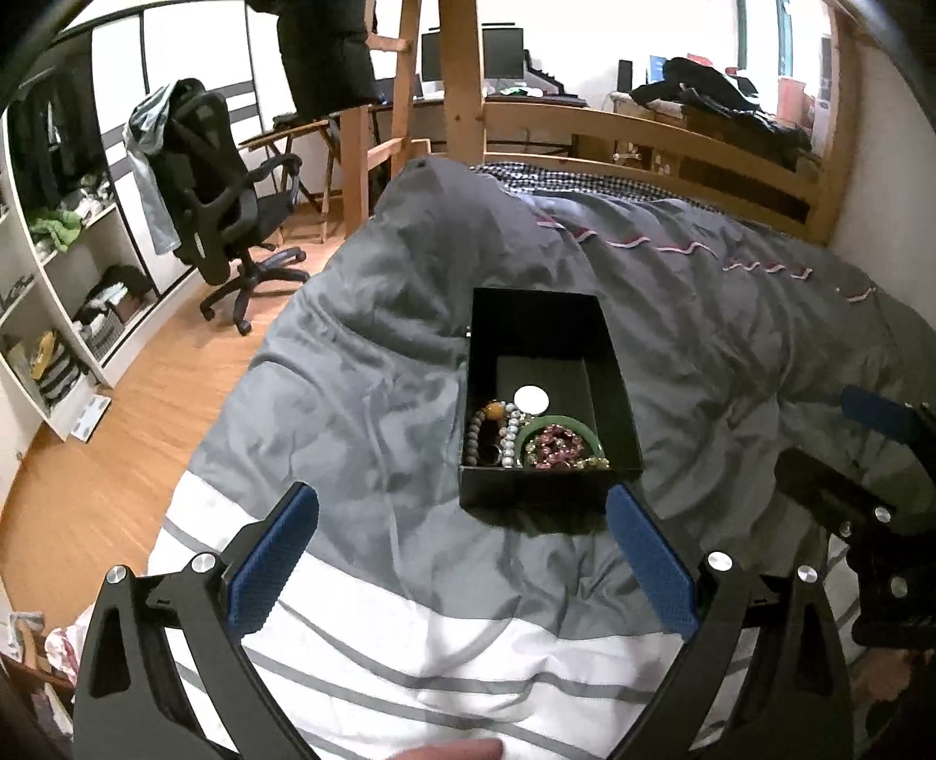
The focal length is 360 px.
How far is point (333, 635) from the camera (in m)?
0.16
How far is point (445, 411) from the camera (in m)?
0.29
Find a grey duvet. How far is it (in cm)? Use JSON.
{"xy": [381, 410], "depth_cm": 27.2}
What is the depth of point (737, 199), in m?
0.65
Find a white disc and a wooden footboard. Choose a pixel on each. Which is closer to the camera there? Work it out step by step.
White disc: pixel (531, 399), depth ≈ 30.9 cm
Wooden footboard: pixel (644, 135), depth ≈ 63.0 cm
Comparison: 30.9 < 63.0
Closer to the camera: white disc
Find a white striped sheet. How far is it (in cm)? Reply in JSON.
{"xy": [439, 655], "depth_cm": 15.6}
